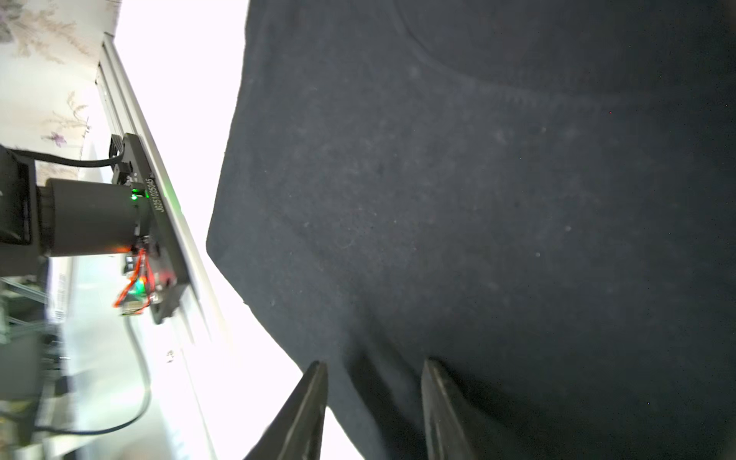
From where this photo was taken, how far away is the surface at column 68, row 210? Tell me briefly.
Answer:
The depth is 200mm.
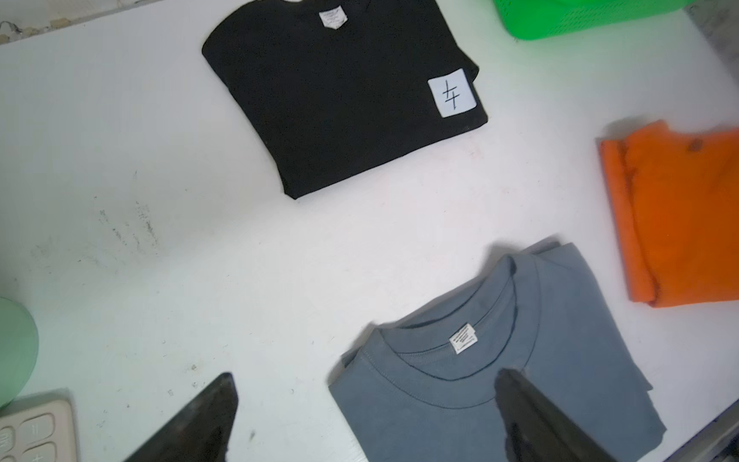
From where this photo was taken, how far away is the surface at column 237, row 287? Tell me briefly.
Answer:
The depth is 302mm.
